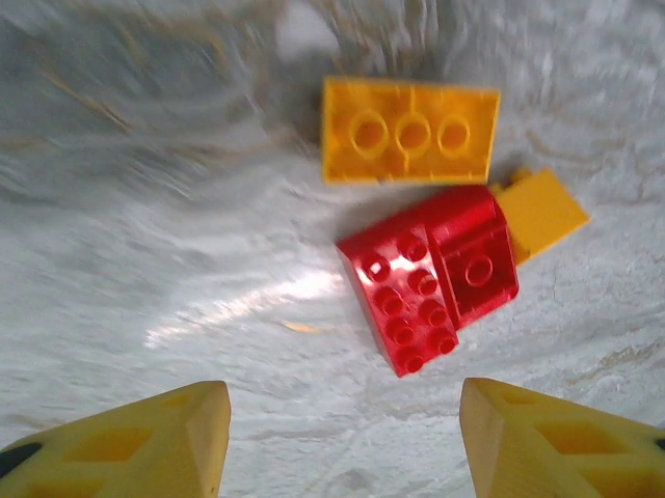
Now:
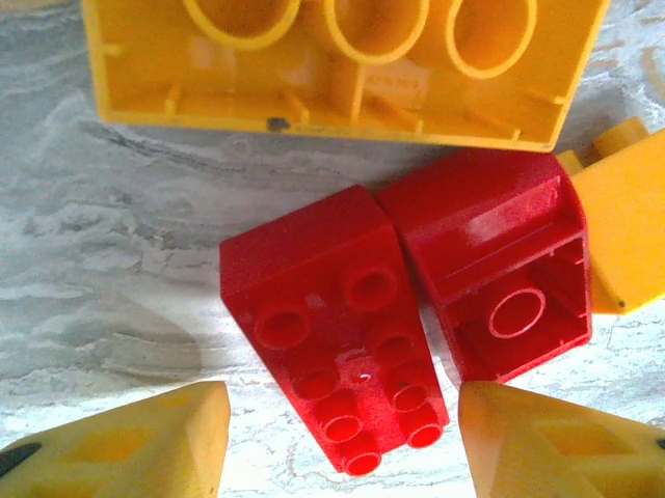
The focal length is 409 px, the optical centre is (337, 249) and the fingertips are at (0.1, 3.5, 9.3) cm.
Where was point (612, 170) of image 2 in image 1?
[517, 191]
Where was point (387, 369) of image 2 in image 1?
[425, 299]
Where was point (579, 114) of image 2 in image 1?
[501, 164]
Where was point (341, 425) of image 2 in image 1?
[406, 338]
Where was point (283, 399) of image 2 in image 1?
[362, 342]
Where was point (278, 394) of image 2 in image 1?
[361, 338]
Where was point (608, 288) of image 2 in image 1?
[521, 246]
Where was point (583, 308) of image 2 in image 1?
[511, 269]
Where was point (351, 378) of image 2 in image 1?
[409, 304]
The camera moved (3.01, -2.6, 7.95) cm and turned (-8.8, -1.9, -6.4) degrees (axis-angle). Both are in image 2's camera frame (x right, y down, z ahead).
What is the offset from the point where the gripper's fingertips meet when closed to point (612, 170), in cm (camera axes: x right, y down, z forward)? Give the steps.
Match in image 1: (517, 191)
Lens distortion: small
With the camera's turn undone = (517, 191) rotated by (8.8, 1.9, 6.4) degrees = (549, 146)
Shift in x = 549 - 612 = -63 px
Pixels from centre = 549 - 337 = 212 px
Depth = (focal length · move right - pixels from centre · move ahead) / shift = (409 · 3.01 - 212 · 7.95) / (-63) = (1231.09 - 1685.4) / (-63) = -454.31 / (-63) = 7.2 cm
Right of the camera = (x - centre x) · depth / focal length = (612 - 337) · 7.2 / 409 = 4.8 cm
Down from the camera = (y - centre y) · depth / focal length = (170 - 249) · 7.2 / 409 = -1.4 cm
Offset = (right, down, depth) - fingertips = (4.8, -1.4, 7.2) - (0.1, 3.5, 9.3) = (4.7, -4.9, -2.1) cm
Would the fingertips close on that exact spot? no
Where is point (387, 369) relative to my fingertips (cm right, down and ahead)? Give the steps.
Match in image 1: (425, 299)
Lens distortion: small
With the camera's turn undone = (425, 299) rotated by (8.8, 1.9, 6.4) degrees = (436, 246)
Shift in y = 246 - 369 = -123 px
Pixels from centre = 246 - 249 = -3 px
Depth = (focal length · move down - pixels from centre · move ahead) / shift = (409 · (-2.6) - (-3) · 7.95) / (-123) = (-1063.4 - (-23.85)) / (-123) = -1039.55 / (-123) = 8.5 cm
Right of the camera = (x - centre x) · depth / focal length = (387 - 337) · 8.5 / 409 = 1.0 cm
Down from the camera = (y - centre y) · depth / focal length = (369 - 249) · 8.5 / 409 = 2.5 cm
Offset = (right, down, depth) - fingertips = (1.0, 2.5, 8.5) - (0.1, 3.5, 9.3) = (0.9, -1.0, -0.8) cm
Would the fingertips close on that exact spot? maybe
